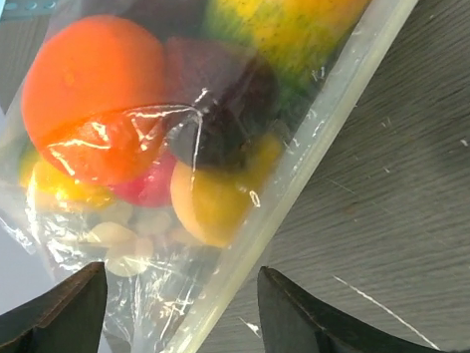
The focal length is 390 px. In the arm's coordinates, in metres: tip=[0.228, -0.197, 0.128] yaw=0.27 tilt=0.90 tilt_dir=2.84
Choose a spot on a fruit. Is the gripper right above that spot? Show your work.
Fruit: pixel (94, 81)
Spot straight below the gripper: (328, 200)
Offset right in the image ≈ -0.055 m
Offset up in the image ≈ 0.065 m
Image right, in the arm's axes = (cos(yaw), sin(yaw)) = (cos(0.27), sin(0.27)) = (0.964, 0.267)
Image up, in the arm's axes = (-sin(yaw), cos(yaw)) = (-0.267, 0.964)
Move = offset right × image right + offset up × image up = -0.055 × (0.964, 0.267) + 0.065 × (-0.267, 0.964) = (-0.070, 0.048) m
Target = tip + move = (0.228, -0.197) + (-0.070, 0.048) = (0.158, -0.149) m
Length of the move = √((-0.070)² + 0.048²) = 0.085 m
Lined up (within 0.02 m)? 0.085 ≥ 0.02, so no
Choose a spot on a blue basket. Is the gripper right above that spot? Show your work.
Blue basket: pixel (1, 4)
Spot straight below the gripper: (328, 200)
Offset right in the image ≈ -0.220 m
Offset up in the image ≈ 0.102 m
Image right, in the arm's axes = (cos(yaw), sin(yaw)) = (cos(0.27), sin(0.27)) = (0.964, 0.267)
Image up, in the arm's axes = (-sin(yaw), cos(yaw)) = (-0.267, 0.964)
Move = offset right × image right + offset up × image up = -0.220 × (0.964, 0.267) + 0.102 × (-0.267, 0.964) = (-0.239, 0.040) m
Target = tip + move = (0.228, -0.197) + (-0.239, 0.040) = (-0.011, -0.157) m
Length of the move = √((-0.239)² + 0.040²) = 0.242 m
Lined up (within 0.02 m)? 0.242 ≥ 0.02, so no
